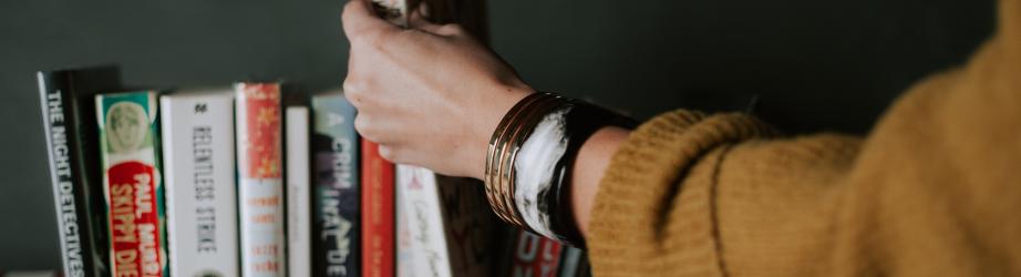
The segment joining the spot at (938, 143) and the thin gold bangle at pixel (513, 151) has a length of 9 in.
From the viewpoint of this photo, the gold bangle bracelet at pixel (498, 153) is 23 in away.
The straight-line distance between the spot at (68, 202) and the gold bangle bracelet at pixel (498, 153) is 12 in.
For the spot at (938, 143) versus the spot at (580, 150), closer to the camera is the spot at (938, 143).
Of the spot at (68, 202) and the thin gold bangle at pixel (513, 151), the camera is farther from the spot at (68, 202).
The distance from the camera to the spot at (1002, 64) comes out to 16 in.
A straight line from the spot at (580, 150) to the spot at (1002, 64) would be 8 in long.
